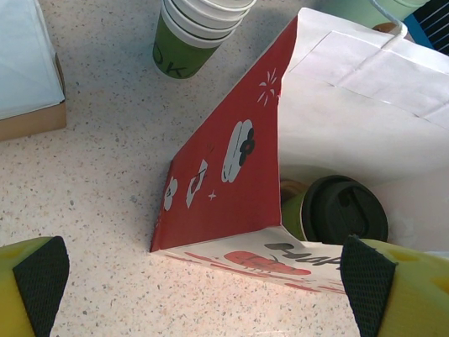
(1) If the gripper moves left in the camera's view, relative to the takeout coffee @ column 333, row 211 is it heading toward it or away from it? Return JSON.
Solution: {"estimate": "away from it"}
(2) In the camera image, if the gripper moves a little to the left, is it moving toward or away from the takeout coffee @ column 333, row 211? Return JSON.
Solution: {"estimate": "away from"}
